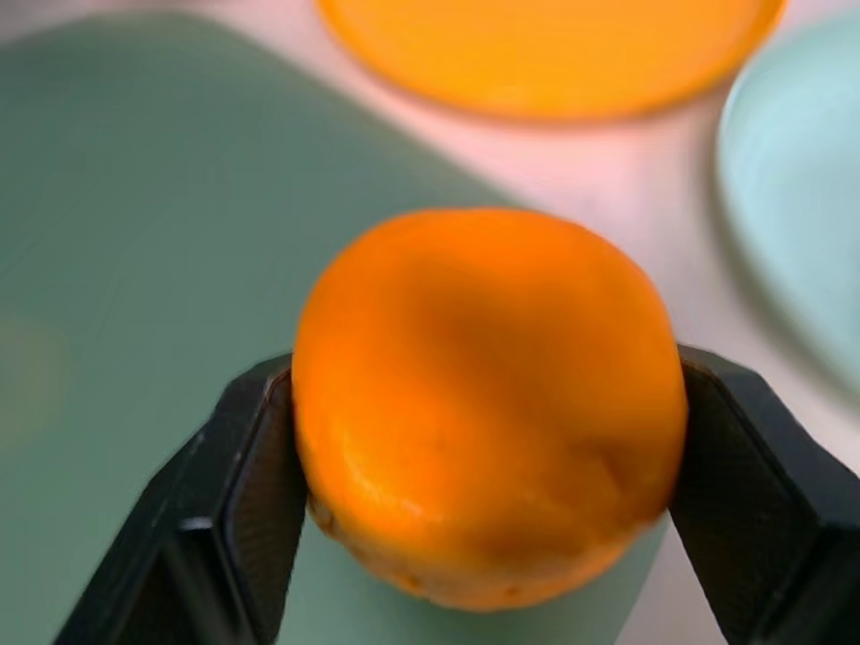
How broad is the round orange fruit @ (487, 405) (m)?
Close to 0.054 m.

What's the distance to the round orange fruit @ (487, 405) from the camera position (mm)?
The depth is 67 mm.

